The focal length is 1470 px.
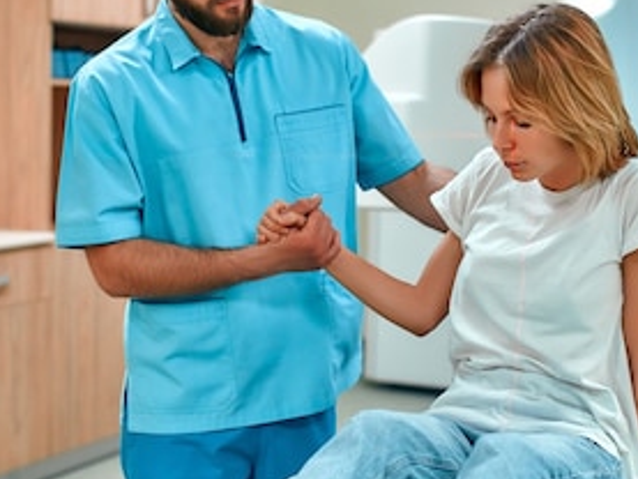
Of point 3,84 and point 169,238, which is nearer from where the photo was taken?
point 169,238

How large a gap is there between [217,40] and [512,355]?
21.2 inches

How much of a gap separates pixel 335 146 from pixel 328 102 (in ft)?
0.19

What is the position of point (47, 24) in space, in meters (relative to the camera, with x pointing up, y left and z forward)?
(0.58, 0.73, 3.99)

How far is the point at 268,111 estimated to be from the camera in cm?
186

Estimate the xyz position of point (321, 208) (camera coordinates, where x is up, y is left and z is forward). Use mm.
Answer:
(39, -3, 1849)

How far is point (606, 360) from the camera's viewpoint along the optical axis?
5.30 ft

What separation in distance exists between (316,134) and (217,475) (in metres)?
0.45

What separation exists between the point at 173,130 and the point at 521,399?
0.54m

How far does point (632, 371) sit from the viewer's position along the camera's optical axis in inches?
64.5

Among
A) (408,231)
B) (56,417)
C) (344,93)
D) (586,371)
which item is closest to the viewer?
(586,371)

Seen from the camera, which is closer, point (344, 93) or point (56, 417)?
point (344, 93)

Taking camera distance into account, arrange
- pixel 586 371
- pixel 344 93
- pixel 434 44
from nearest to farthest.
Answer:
pixel 586 371
pixel 344 93
pixel 434 44

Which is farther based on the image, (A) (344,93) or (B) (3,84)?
(B) (3,84)

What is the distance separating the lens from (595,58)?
1.59 metres

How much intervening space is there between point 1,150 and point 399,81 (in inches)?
60.7

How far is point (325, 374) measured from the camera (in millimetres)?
1875

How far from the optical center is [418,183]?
80.2 inches

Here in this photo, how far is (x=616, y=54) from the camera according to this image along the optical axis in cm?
285

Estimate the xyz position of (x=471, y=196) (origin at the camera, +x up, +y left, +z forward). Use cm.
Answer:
(5, -18, 178)

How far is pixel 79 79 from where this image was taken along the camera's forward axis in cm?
179

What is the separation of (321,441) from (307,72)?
48cm

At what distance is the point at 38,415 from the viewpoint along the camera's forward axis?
3933mm
